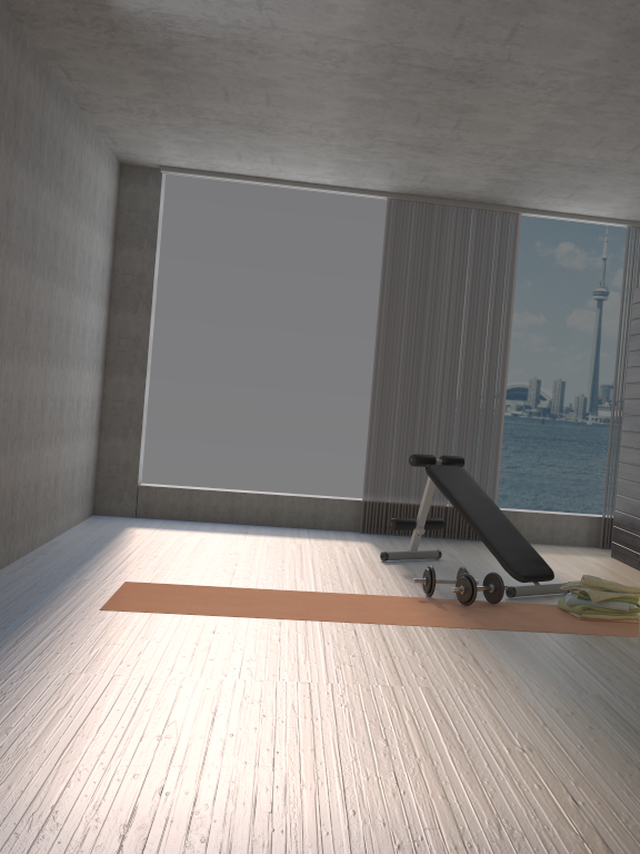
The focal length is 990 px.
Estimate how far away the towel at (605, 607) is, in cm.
543.5
